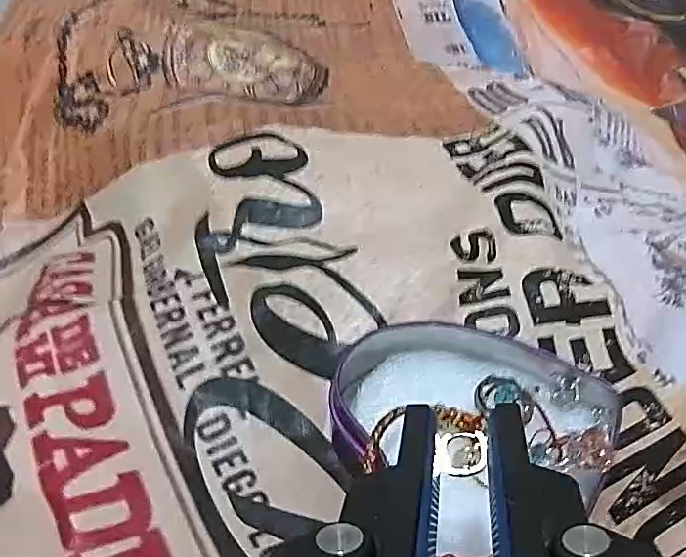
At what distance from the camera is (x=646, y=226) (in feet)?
0.967

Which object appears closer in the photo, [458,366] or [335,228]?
[458,366]

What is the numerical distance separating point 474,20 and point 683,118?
235 millimetres

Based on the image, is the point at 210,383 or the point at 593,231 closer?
the point at 210,383

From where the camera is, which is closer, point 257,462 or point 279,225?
point 257,462

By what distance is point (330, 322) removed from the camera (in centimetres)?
24.7

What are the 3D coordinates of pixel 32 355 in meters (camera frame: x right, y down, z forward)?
(-0.132, 0.031, 0.227)

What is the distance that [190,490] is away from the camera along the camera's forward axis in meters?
0.202

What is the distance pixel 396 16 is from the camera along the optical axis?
0.566m

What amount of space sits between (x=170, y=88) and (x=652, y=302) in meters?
0.346

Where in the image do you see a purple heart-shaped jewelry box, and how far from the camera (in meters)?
(368, 363), 0.215 meters

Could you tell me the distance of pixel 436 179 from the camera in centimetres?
32.7

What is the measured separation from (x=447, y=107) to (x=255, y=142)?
0.492 ft

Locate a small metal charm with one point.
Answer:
(461,452)

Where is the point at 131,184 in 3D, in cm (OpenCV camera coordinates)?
(-13.0, -5.5, 34.6)

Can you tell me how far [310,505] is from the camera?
203 millimetres

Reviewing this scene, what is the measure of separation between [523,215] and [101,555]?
0.234 m

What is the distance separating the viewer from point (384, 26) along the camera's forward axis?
1.805ft

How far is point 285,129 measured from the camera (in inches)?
13.64
